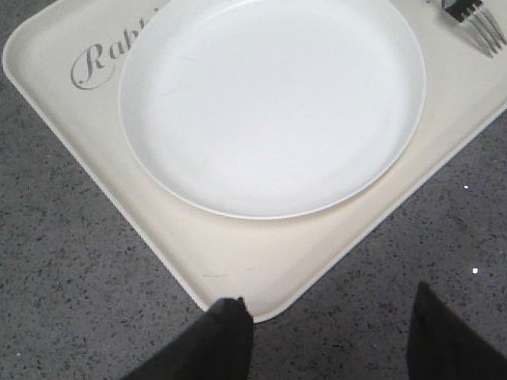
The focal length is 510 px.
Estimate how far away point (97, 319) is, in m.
0.277
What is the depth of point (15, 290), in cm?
28.6
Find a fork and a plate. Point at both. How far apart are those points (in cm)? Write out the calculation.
Fork: at (478, 21), depth ≈ 32.9 cm
Plate: at (269, 104), depth ≈ 32.2 cm
Gap in the image plane ≈ 14.5 cm
Depth gap = 32.9 − 32.2 = 0.7 cm
Straight-line distance = √(gap in the image plane² + depth gap²) = √(14.5² + 0.7²) = 14.5 cm
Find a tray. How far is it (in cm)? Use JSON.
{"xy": [63, 57], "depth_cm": 34.7}
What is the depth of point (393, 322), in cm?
26.9
